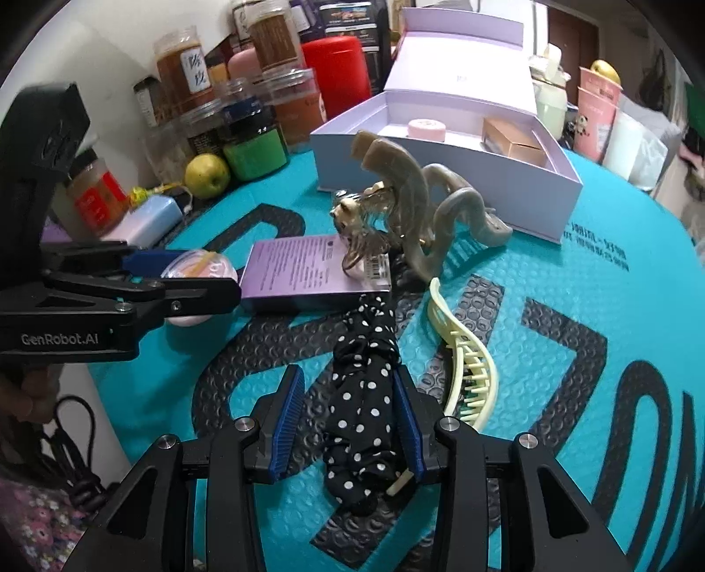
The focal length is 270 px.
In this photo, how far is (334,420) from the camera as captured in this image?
3.69 inches

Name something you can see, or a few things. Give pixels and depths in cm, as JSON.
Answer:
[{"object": "pale yellow comb clip", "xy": [463, 357], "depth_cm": 11.2}, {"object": "black polka-dot hair clip", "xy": [366, 387], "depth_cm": 10.0}]

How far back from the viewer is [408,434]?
0.259 ft

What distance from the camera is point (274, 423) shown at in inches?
3.08

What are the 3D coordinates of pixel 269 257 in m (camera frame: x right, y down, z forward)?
(-0.049, -0.027, 0.166)

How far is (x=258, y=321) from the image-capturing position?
15.6 centimetres

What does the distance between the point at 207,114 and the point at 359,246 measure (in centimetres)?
27.4

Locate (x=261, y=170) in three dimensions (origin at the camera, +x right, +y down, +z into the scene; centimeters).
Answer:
(-9.5, -14.4, 26.7)

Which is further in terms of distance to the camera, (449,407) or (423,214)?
(423,214)

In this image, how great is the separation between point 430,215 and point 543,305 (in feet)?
0.301

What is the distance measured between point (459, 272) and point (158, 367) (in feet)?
0.667

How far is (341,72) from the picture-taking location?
271mm

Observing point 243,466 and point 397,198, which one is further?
point 397,198

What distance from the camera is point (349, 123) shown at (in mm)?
245

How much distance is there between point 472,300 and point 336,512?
0.434 ft

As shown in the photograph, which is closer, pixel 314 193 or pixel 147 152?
pixel 314 193

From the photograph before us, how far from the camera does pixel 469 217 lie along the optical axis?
0.450ft

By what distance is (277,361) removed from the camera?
0.456ft
